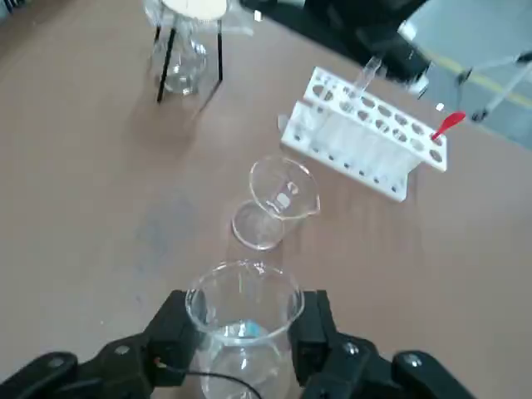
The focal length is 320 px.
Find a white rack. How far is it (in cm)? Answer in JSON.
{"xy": [350, 130], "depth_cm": 45.9}
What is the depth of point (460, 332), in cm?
43.3
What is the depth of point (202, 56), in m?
0.460
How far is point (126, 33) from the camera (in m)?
0.505
